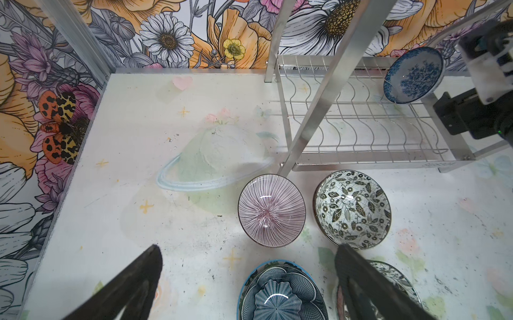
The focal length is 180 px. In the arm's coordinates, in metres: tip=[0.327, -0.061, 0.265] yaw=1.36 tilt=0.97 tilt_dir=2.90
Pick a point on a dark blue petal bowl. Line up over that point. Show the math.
Dark blue petal bowl: pixel (278, 293)
Where the gripper would land: (241, 259)
Gap right in the image: about 0.057 m
Gap up in the image: about -0.044 m
Image right, in the arm's axes = (cos(yaw), sin(yaw)) = (cos(1.36), sin(1.36)) = (0.209, 0.978)
Image up, in the arm's axes = (-sin(yaw), cos(yaw)) = (-0.978, 0.209)
Move = gap right * image right + gap up * image up = 0.057 * (0.209, 0.978) + (-0.044) * (-0.978, 0.209) = (0.055, 0.047) m
Target = tip + move = (0.327, -0.061) + (0.055, 0.047) = (0.382, -0.014) m
Length of the move = sqrt(0.055^2 + 0.047^2) = 0.072 m
Already lined up (within 0.02 m)? 0.072 >= 0.02, so no
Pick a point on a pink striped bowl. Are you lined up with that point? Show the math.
Pink striped bowl: pixel (272, 209)
Where the gripper would land: (241, 259)
Gap right in the image: about 0.058 m
Gap up in the image: about 0.079 m
Image right, in the arm's axes = (cos(yaw), sin(yaw)) = (cos(1.36), sin(1.36)) = (0.209, 0.978)
Image up, in the arm's axes = (-sin(yaw), cos(yaw)) = (-0.978, 0.209)
Move = gap right * image right + gap up * image up = 0.058 * (0.209, 0.978) + 0.079 * (-0.978, 0.209) = (-0.065, 0.073) m
Target = tip + move = (0.327, -0.061) + (-0.065, 0.073) = (0.262, 0.012) m
Length of the move = sqrt((-0.065)^2 + 0.073^2) = 0.098 m
Lined up (within 0.02 m)? 0.098 >= 0.02, so no
